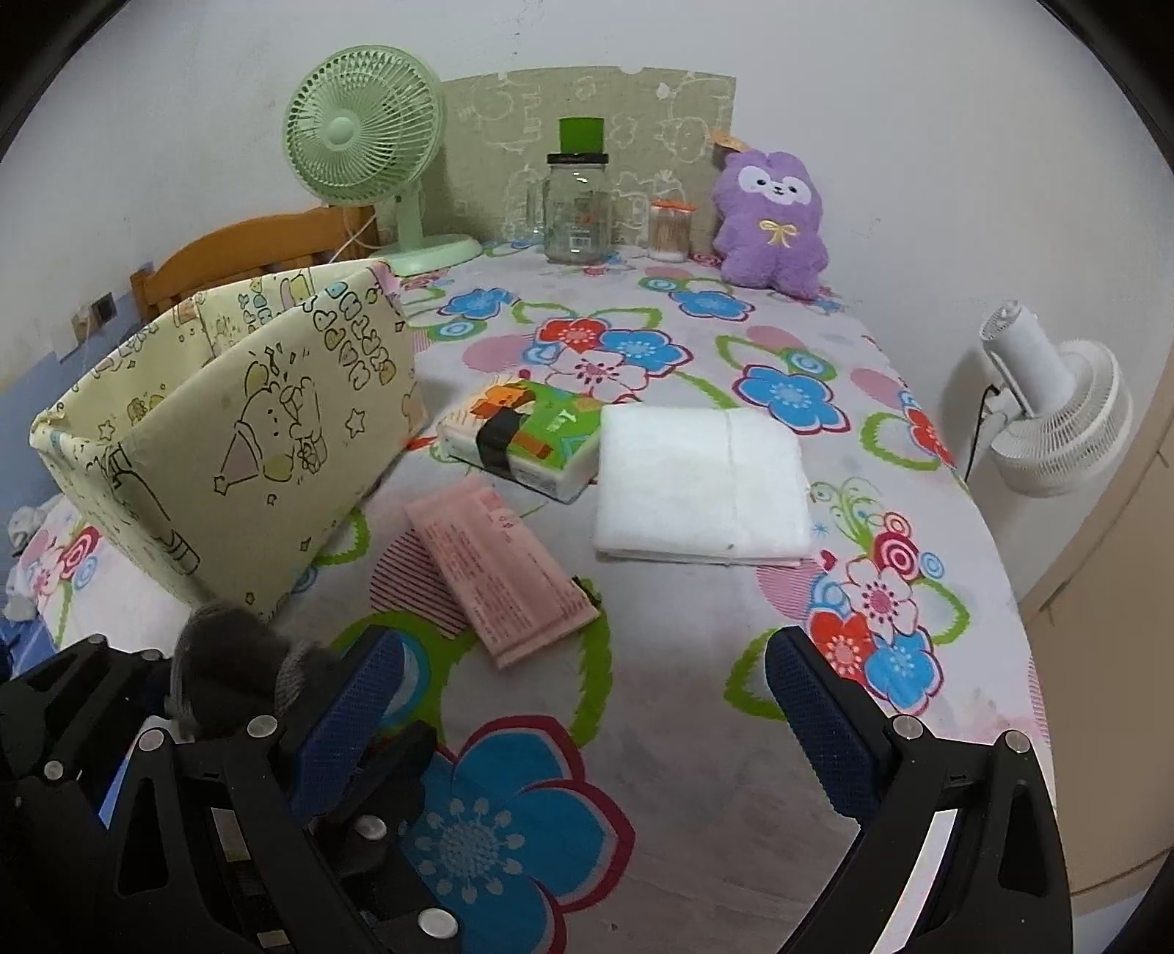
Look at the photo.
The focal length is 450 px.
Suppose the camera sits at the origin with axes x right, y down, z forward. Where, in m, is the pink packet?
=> (-0.022, 0.034, 0.151)
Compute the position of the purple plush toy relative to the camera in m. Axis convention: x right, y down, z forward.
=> (0.204, -0.288, 0.407)
